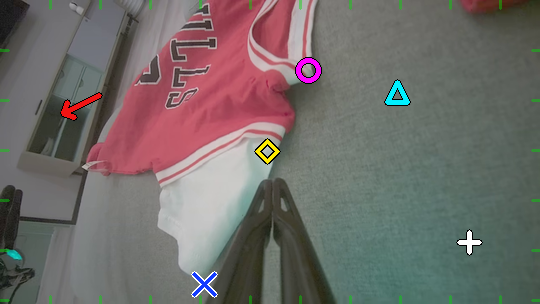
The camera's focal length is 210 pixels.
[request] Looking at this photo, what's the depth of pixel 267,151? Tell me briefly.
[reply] Estimated at 0.16 m.
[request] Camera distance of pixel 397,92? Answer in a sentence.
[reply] Its depth is about 0.12 m.
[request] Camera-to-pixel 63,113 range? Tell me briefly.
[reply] About 1.78 m.
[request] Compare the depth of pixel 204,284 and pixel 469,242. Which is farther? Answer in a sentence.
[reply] The more distant is pixel 204,284.
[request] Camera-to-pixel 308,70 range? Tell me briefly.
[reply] About 0.14 m from the camera.
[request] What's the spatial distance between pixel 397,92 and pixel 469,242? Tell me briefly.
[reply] About 0.09 m.
